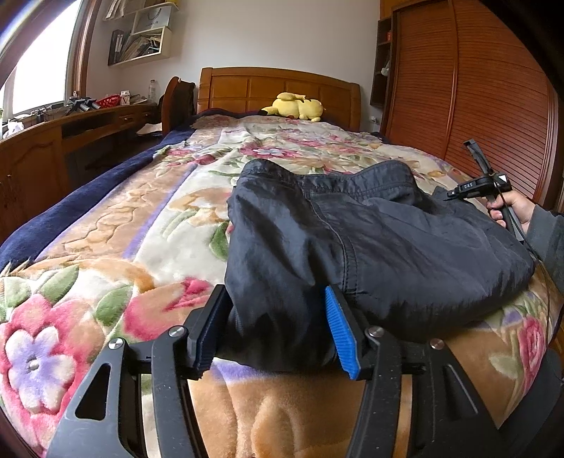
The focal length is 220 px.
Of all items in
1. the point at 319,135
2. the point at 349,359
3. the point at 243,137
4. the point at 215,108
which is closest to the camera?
the point at 349,359

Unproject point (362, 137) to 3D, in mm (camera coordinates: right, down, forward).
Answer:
(598, -707, 1331)

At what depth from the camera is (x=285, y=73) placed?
142.6 cm

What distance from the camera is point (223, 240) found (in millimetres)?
247

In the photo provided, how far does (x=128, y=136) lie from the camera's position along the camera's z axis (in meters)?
1.126

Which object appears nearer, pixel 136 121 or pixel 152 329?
pixel 152 329

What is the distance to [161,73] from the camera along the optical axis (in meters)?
1.274

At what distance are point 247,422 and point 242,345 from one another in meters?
0.051

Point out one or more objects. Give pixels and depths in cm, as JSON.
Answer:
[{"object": "floral bedspread", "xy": [116, 226], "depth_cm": 25.6}, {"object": "dark trousers", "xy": [353, 240], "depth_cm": 13.5}]

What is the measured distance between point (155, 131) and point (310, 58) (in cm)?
141.6

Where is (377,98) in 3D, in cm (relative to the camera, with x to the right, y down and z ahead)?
(93.5, -129.8, 156.6)

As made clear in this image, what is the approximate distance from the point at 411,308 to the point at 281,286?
8.0 centimetres

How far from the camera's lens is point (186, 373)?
6.0 cm

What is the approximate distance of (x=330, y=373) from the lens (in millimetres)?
117

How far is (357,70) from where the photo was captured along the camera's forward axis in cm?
149.0

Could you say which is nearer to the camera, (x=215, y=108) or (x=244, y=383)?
(x=244, y=383)

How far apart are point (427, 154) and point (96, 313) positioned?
3.919 feet

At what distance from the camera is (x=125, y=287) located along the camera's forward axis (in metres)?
0.167
